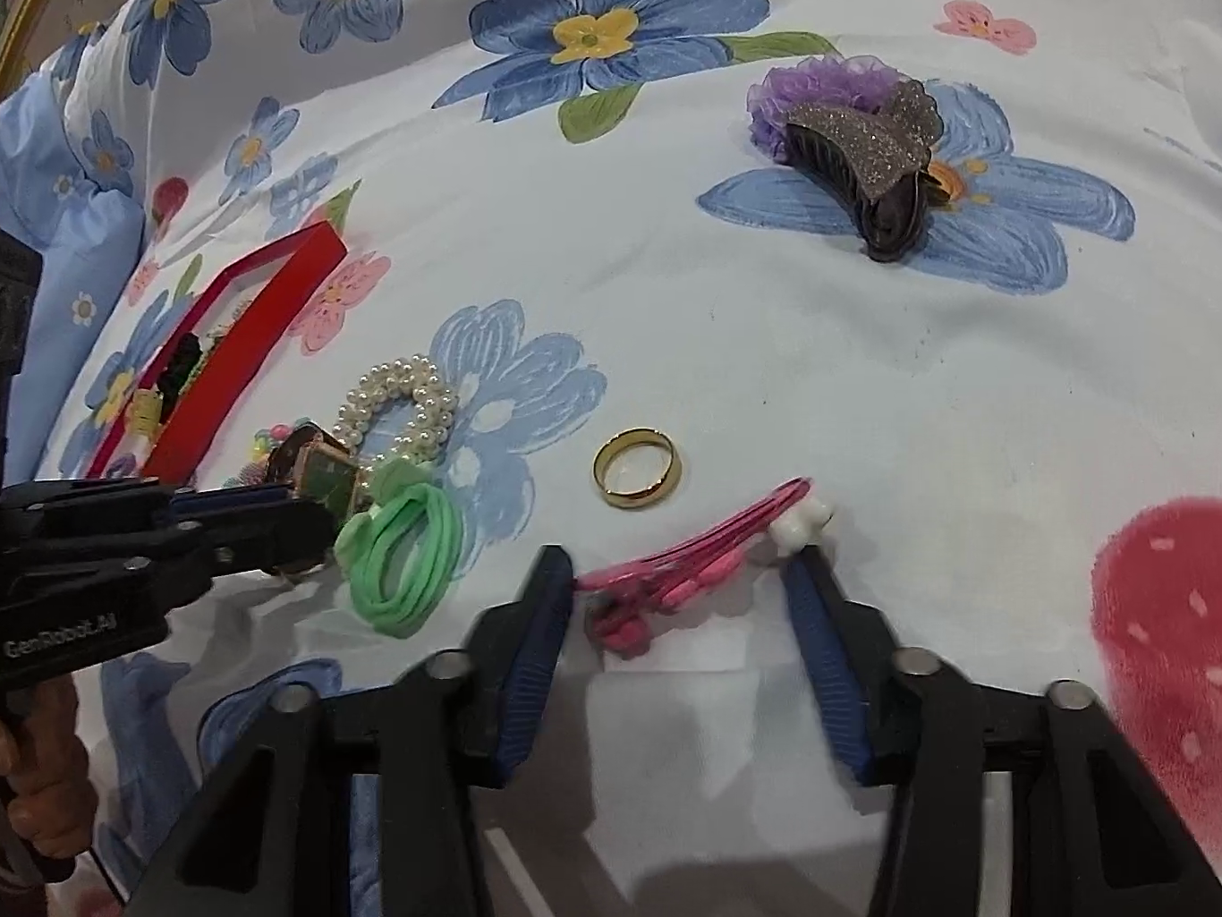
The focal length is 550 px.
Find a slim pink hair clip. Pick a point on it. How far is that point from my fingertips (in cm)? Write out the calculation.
Where the fingertips would meet: at (680, 568), depth ≈ 12.9 cm
Slim pink hair clip: at (657, 584), depth ≈ 11.5 cm
Forward = object depth − fingertip depth = 11.5 − 12.9 = -1.4 cm
Right of the fingertips ≈ -0.5 cm
Down from the fingertips ≈ -0.1 cm
Distance = √(forward² + right² + down²) = √((-1.4)² + (-0.5)² + (-0.1)²) = 1.5 cm
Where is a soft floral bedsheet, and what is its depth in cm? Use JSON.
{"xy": [522, 47], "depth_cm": 39.0}
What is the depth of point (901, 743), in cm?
6.4
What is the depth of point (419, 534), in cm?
14.6
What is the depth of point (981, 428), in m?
0.127
